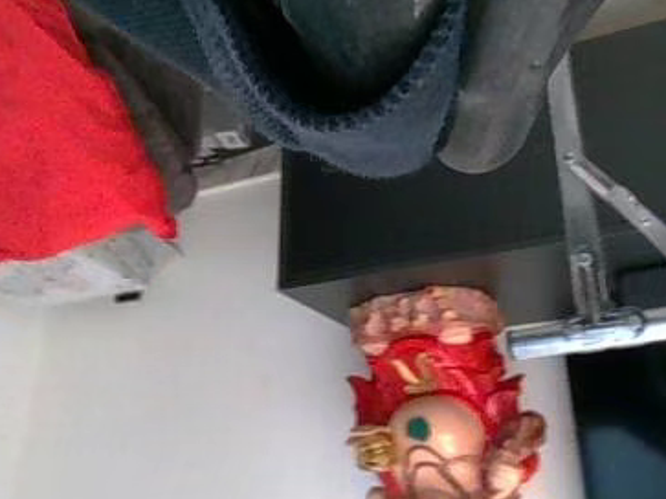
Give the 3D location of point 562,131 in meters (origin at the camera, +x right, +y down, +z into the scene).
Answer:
(0.176, -0.091, 0.551)

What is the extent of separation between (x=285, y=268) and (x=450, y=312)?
0.811ft

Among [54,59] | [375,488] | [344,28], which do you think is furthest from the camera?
[375,488]

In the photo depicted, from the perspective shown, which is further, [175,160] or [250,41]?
[175,160]

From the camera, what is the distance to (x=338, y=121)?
2.68 inches

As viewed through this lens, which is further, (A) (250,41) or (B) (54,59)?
(B) (54,59)

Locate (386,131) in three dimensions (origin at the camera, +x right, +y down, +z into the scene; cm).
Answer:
(0.5, -1.1, 7.0)

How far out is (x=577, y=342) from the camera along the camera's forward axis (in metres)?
0.499

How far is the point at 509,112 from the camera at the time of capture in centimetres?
7.8

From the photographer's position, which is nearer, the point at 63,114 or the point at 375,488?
the point at 63,114

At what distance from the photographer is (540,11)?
2.44 inches

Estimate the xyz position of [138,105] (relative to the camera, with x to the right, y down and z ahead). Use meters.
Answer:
(-0.198, -0.148, 0.756)

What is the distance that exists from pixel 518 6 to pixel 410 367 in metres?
1.065

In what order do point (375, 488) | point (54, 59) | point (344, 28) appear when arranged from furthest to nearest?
1. point (375, 488)
2. point (54, 59)
3. point (344, 28)

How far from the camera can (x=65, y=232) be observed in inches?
28.93

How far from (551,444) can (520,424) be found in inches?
6.48

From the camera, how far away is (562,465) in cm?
113.7

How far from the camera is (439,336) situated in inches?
42.35

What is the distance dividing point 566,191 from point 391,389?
660mm

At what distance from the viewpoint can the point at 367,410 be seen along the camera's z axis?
3.753 feet

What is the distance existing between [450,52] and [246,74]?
1.9 cm

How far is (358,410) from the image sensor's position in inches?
45.46
